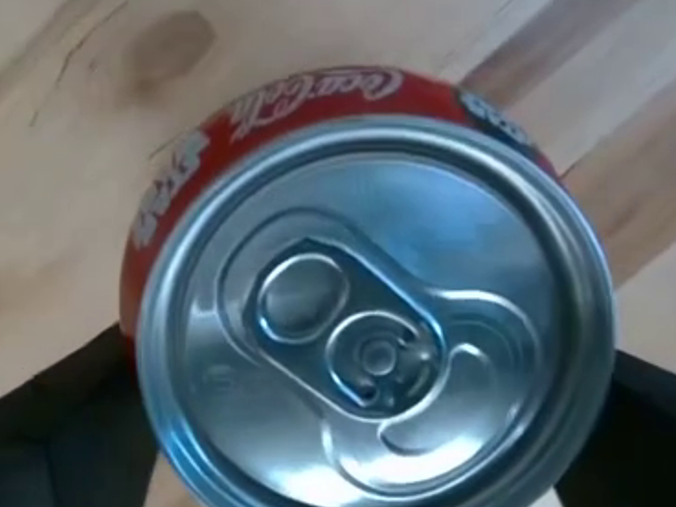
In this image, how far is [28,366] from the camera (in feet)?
0.622

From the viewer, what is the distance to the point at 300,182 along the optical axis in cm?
7.4

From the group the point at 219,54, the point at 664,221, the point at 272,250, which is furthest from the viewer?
the point at 664,221

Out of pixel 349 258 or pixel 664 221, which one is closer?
pixel 349 258

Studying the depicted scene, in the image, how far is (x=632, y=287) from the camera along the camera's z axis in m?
0.207

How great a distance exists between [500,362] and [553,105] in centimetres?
13.3

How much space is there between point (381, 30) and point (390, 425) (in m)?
0.132

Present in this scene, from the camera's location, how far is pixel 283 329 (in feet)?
0.253

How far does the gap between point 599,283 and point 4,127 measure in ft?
0.553

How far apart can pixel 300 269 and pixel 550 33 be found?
0.478ft

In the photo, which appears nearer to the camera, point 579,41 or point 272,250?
point 272,250

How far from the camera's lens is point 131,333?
0.079 metres

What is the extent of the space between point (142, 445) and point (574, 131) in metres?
0.163

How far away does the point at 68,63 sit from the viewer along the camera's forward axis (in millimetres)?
169

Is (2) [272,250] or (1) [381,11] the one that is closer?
(2) [272,250]

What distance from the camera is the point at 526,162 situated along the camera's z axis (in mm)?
74

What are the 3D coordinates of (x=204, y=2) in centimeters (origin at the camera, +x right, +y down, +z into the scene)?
(-3.9, -7.4, 17.0)

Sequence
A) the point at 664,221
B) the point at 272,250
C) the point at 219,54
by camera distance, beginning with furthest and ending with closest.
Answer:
the point at 664,221, the point at 219,54, the point at 272,250

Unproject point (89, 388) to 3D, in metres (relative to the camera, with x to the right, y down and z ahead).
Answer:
(-0.030, 0.016, 0.070)

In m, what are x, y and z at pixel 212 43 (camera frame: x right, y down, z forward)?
(-0.038, -0.063, 0.173)

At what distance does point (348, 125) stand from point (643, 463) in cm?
5.5

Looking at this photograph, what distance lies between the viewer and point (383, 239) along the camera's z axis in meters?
0.076

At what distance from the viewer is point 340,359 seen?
78mm
